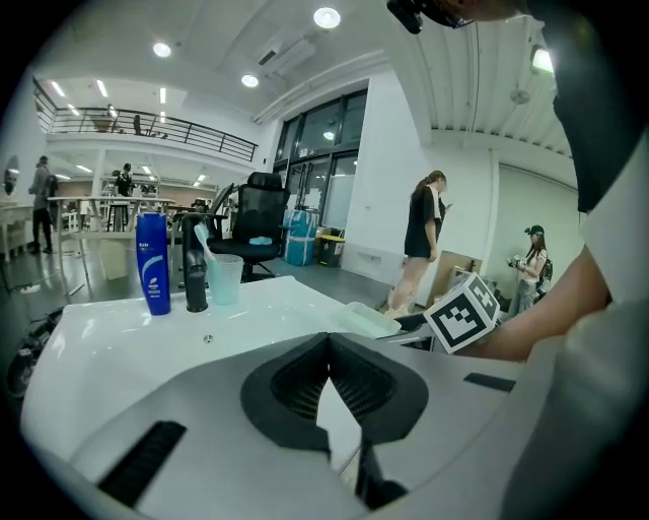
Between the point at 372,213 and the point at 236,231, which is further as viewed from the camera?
the point at 372,213

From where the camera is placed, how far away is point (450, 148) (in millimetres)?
1659

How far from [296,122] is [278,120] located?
0.67m

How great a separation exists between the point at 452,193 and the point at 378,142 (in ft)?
5.21

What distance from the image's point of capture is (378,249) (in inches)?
97.56

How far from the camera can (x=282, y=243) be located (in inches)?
48.88

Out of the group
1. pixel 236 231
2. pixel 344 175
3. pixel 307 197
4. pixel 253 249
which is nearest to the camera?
pixel 253 249

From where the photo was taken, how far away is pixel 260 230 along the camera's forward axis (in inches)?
52.83

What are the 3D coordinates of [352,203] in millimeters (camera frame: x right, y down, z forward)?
(501, -1042, 2758)

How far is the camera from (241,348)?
22.3 centimetres

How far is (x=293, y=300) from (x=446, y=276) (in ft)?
7.72

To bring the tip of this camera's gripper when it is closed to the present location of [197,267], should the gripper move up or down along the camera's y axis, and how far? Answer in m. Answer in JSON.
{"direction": "up", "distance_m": 0.042}

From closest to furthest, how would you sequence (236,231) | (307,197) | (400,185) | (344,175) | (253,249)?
1. (253,249)
2. (236,231)
3. (400,185)
4. (344,175)
5. (307,197)

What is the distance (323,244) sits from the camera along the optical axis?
2.71 metres

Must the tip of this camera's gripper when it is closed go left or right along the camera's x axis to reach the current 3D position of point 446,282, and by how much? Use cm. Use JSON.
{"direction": "right", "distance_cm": 173.7}

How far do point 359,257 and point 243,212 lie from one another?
1.92 meters

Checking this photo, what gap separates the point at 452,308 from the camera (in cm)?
15.6

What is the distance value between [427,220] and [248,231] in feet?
5.22

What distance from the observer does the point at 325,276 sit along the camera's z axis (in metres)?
2.18

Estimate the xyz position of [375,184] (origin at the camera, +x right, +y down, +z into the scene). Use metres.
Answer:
(0.878, -1.313, 2.466)

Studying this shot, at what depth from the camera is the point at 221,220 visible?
3.618 ft

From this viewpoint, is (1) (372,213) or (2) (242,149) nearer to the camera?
(1) (372,213)

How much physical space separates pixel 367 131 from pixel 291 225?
2.40 meters

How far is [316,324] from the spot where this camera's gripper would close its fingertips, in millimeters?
225

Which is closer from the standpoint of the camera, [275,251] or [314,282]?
[275,251]

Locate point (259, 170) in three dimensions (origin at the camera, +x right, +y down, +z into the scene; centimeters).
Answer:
(-224.9, -301.2, 452.6)

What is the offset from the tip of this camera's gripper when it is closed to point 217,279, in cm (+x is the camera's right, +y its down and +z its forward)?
(-22.1, -1.3, 15.4)
